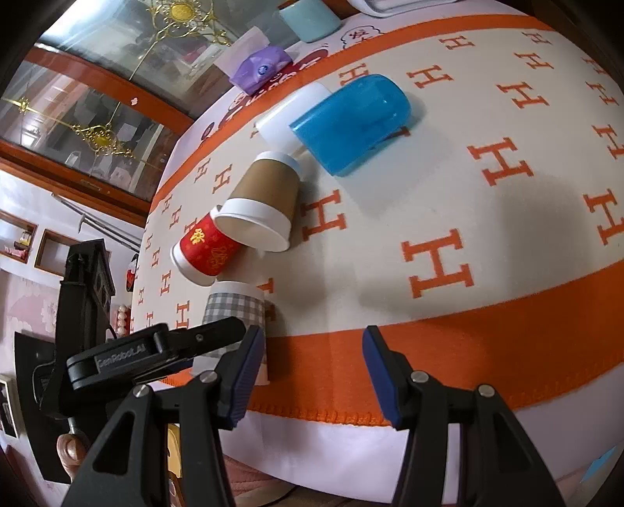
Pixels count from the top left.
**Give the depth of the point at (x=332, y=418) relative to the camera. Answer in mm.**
163 mm

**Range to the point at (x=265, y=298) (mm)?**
235 mm

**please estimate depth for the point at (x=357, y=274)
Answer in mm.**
186 mm

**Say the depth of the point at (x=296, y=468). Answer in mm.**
167 mm

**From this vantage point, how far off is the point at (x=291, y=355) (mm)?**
201 mm

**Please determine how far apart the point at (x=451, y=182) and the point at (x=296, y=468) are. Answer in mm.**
287 mm

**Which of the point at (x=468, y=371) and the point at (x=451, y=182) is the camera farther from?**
the point at (x=451, y=182)

